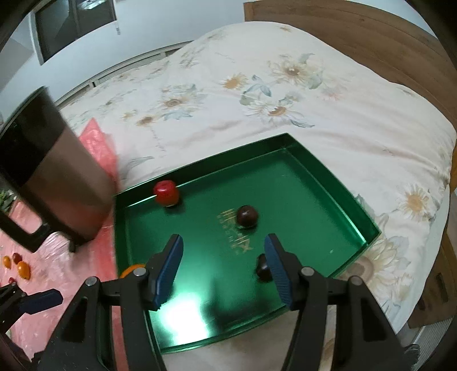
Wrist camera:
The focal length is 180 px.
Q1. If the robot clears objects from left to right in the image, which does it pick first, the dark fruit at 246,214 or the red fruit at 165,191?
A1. The red fruit.

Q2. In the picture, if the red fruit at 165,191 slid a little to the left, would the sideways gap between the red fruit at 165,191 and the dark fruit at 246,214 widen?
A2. Yes.

